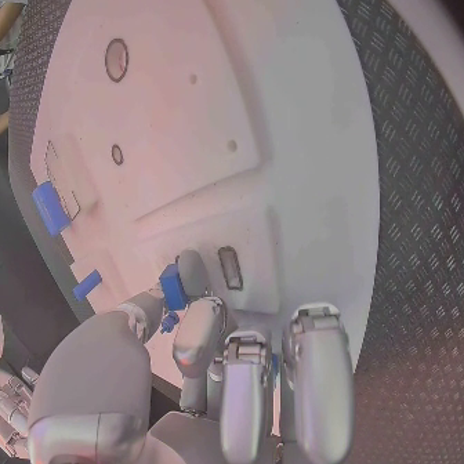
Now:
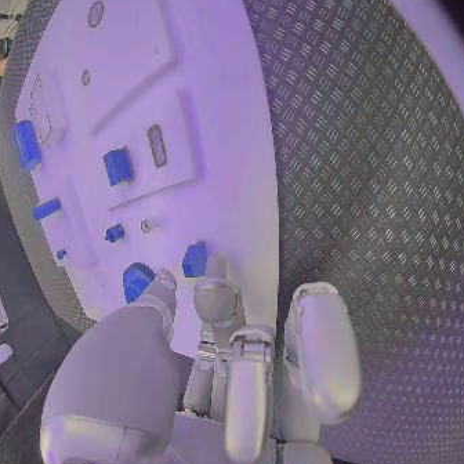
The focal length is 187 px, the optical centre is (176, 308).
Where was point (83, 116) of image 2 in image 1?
[120, 199]
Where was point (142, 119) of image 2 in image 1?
[211, 233]
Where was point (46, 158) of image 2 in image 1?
[76, 225]
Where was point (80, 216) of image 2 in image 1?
[126, 292]
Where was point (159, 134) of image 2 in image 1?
[236, 261]
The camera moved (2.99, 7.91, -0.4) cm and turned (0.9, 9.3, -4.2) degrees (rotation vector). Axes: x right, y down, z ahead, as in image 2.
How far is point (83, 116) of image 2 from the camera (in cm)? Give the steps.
In image 1: (120, 199)
Lens distortion: too large to triangulate
Depth: about 13.4 cm
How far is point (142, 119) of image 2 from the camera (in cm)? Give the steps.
In image 1: (211, 233)
Lens distortion: too large to triangulate
Depth: about 11.0 cm
